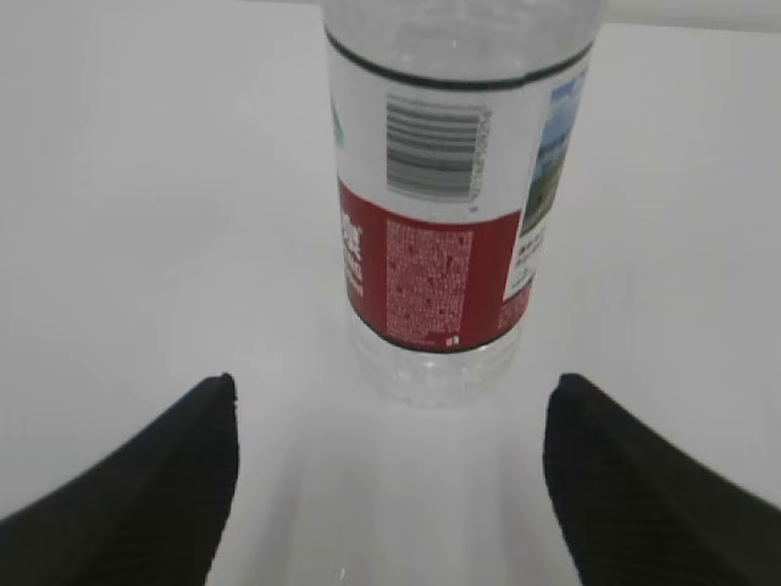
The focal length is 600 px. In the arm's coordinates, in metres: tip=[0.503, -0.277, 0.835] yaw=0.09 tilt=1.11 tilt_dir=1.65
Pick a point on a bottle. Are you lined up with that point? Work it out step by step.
Bottle: pixel (447, 208)
Going straight down, the gripper lands at: (381, 519)
Error right in the image: about 0.015 m
Error up in the image: about 0.044 m
Image right, in the arm's axes = (cos(yaw), sin(yaw)) = (cos(0.09), sin(0.09)) = (0.996, 0.090)
Image up, in the arm's axes = (-sin(yaw), cos(yaw)) = (-0.090, 0.996)
Move = error right * image right + error up * image up = 0.015 * (0.996, 0.090) + 0.044 * (-0.090, 0.996) = (0.011, 0.045) m
Target = tip + move = (0.503, -0.277) + (0.011, 0.045) = (0.514, -0.232) m
Length of the move = sqrt(0.011^2 + 0.045^2) = 0.046 m
Lined up (within 0.02 m)? 0.046 >= 0.02, so no
